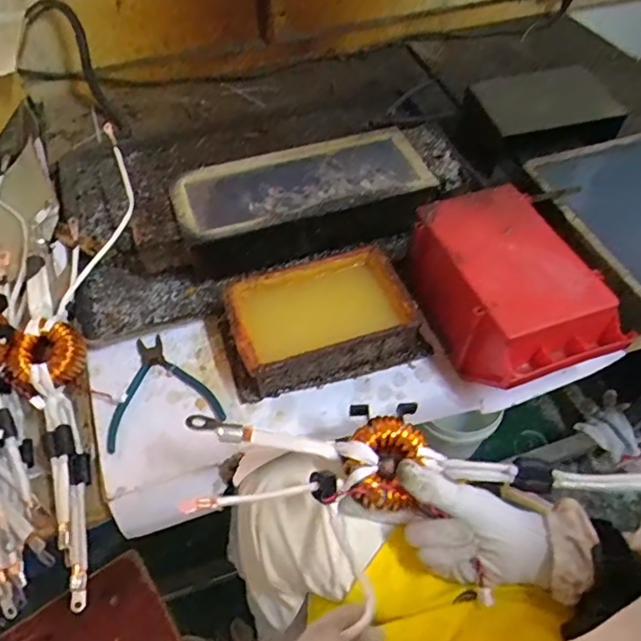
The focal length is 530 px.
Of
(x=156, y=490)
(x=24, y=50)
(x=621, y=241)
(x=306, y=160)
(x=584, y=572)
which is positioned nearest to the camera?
(x=584, y=572)

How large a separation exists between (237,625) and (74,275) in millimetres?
552

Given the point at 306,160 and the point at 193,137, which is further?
the point at 193,137

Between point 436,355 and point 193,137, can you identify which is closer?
point 436,355

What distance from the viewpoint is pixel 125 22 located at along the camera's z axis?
100.0 centimetres

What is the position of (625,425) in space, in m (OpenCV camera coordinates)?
(0.749, 0.257, 1.304)

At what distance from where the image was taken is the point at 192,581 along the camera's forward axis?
1.038 meters

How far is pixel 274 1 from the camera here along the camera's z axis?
1.070 meters

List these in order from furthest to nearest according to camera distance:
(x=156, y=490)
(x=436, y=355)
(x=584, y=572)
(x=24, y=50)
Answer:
(x=24, y=50) > (x=436, y=355) > (x=156, y=490) > (x=584, y=572)

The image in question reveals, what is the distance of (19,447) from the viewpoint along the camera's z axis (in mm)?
575

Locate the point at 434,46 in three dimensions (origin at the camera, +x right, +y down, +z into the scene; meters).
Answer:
(0.234, -0.561, 1.088)

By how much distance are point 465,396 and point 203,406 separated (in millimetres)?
307

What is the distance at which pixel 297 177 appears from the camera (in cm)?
73.5

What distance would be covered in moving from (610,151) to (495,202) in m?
0.356

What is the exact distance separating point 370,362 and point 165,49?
846 mm

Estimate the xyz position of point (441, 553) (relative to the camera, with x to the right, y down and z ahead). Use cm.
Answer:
(9.8, 18.8, 42.8)

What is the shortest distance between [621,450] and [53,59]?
1.511 metres

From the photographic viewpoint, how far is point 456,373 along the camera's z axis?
634 mm

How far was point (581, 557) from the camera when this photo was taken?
1.367ft

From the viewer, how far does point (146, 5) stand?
997 mm

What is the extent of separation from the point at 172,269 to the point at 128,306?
0.075 meters

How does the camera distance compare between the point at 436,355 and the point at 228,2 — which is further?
the point at 228,2

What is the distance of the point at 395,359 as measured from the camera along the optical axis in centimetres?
63.0
